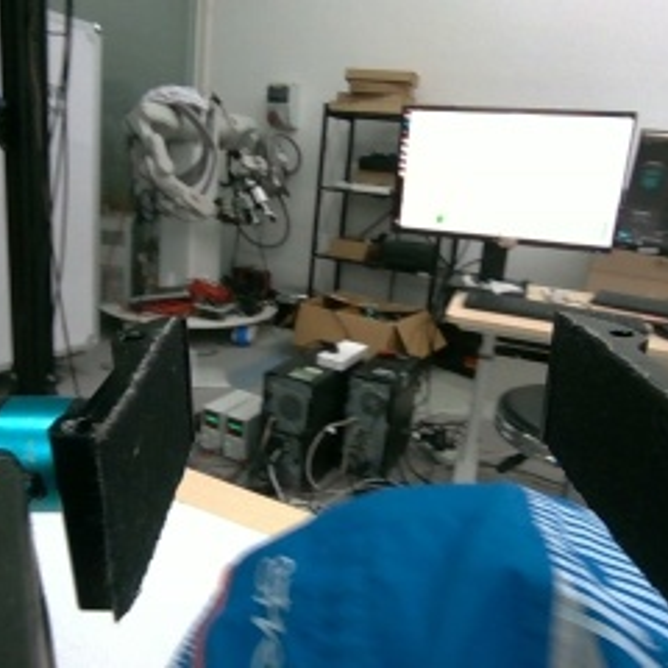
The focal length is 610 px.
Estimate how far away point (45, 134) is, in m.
1.449
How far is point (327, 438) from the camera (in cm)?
187.3
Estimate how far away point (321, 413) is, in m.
1.834
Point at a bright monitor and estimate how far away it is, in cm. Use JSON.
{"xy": [513, 173], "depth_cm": 168.9}
